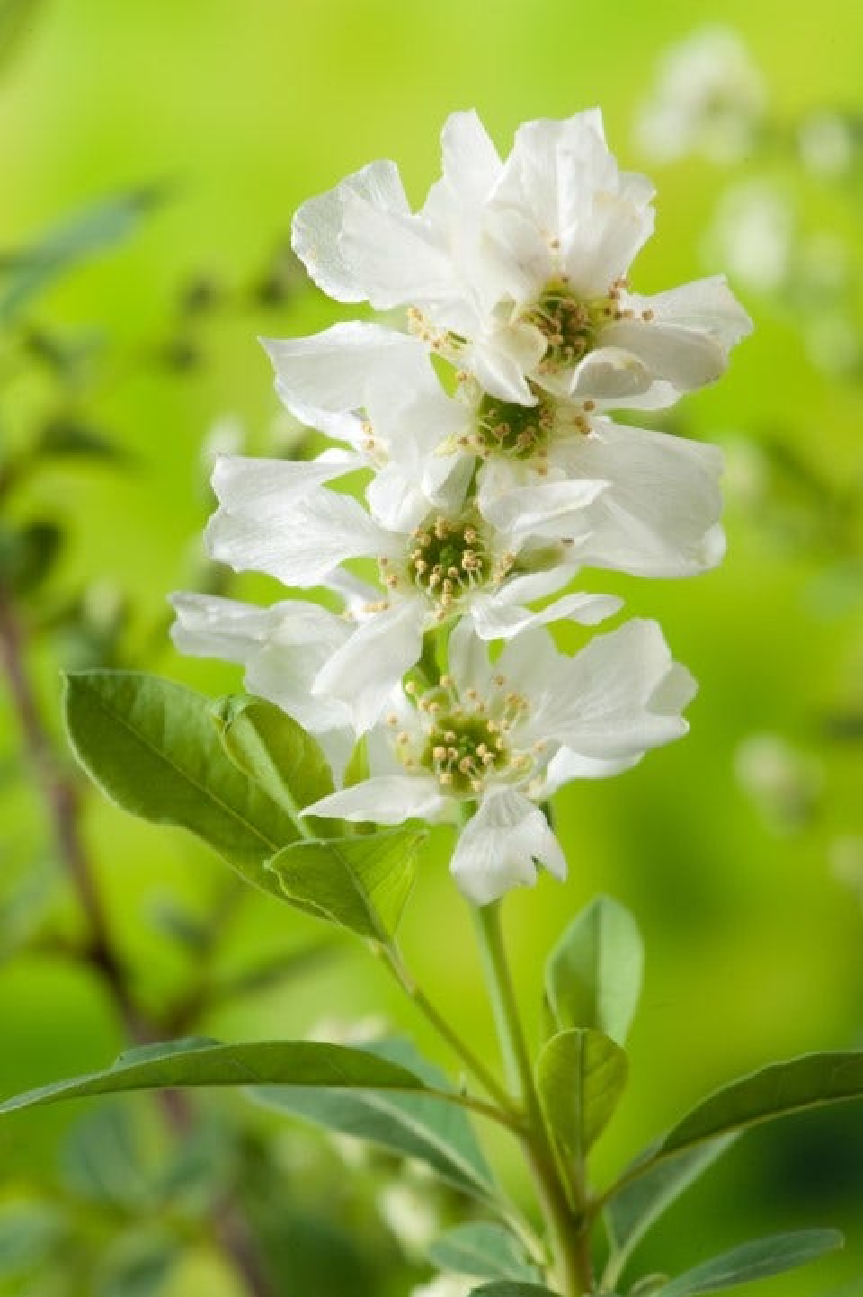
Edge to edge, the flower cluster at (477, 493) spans 4.8 cm.
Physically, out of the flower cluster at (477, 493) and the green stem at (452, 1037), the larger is the flower cluster.
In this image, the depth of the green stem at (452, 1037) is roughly 27.0 cm.
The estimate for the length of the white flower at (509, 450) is 4.5 cm.
